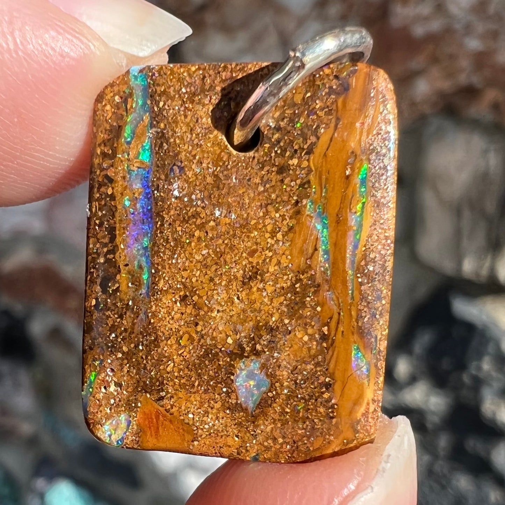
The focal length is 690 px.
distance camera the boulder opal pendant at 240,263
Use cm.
It's roughly 5 cm from the lens.

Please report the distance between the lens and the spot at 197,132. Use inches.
About 2 in from the camera.

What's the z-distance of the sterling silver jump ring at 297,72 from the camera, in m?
Roughly 0.04 m.

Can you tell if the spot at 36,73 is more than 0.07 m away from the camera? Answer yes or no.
No.

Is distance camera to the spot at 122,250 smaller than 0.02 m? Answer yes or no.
No.

